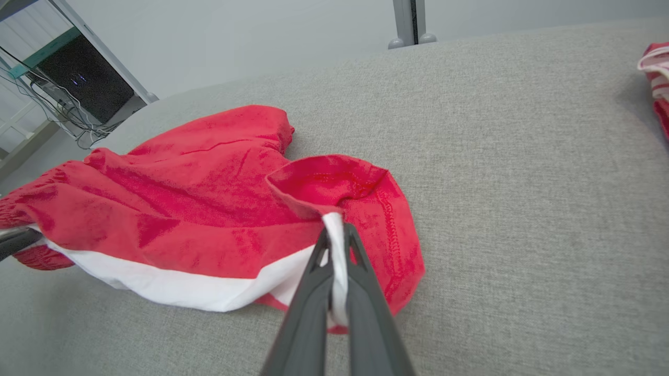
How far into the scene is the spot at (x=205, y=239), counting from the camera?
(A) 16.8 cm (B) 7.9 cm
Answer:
(A)
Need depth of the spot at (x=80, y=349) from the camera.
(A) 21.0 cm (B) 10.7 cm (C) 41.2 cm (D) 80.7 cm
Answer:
(A)
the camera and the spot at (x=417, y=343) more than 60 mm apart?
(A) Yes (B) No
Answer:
(A)
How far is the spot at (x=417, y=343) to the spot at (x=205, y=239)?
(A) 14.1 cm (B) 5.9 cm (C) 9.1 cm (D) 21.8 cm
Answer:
(A)
